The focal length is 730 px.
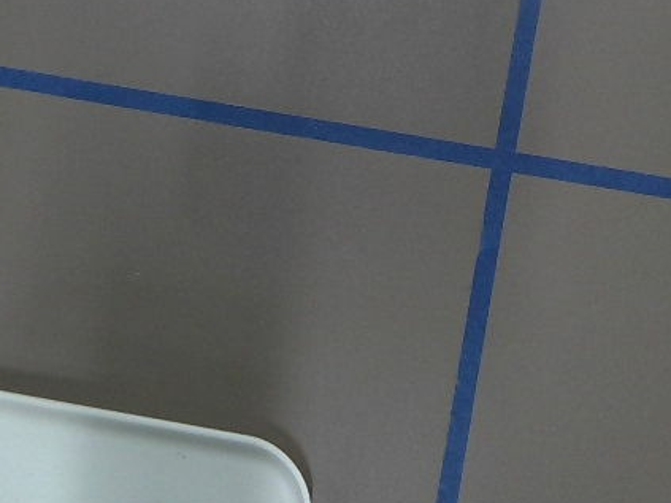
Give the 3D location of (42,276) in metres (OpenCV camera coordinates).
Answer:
(-0.144, 0.013, 0.352)

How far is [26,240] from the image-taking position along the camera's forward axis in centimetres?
35.1

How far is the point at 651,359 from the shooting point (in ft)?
1.178

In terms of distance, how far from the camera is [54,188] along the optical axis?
351 mm

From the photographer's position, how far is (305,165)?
35.4 cm

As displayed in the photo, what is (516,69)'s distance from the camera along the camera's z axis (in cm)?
35.5

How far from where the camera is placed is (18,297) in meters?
0.352

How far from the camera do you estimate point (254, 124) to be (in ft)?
1.158

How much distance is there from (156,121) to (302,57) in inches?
3.07

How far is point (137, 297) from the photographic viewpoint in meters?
0.353

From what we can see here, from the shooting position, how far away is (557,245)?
35.7 cm

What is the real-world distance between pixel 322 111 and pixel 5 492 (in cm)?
24.0

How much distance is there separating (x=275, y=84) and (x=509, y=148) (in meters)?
0.118

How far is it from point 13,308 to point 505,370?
24.0 centimetres

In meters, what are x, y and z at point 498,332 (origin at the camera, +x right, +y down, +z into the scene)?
(0.078, 0.038, 0.357)

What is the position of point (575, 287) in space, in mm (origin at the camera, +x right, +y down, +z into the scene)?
(114, 17, 358)

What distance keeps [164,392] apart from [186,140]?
12.3 cm

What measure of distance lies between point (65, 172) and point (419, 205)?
0.174 meters
